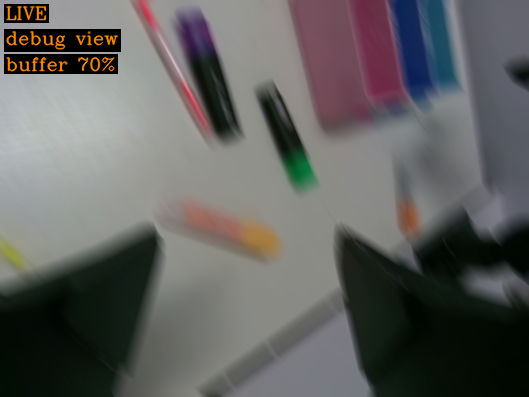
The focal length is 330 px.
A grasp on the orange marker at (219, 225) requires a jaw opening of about 24 millimeters.
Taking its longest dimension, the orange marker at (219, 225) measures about 117 millimeters.
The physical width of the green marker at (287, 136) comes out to 25 millimeters.
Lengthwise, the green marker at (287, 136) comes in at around 103 millimeters.
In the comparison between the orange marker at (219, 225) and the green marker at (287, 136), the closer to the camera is the orange marker.
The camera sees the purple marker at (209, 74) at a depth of 278 millimeters.
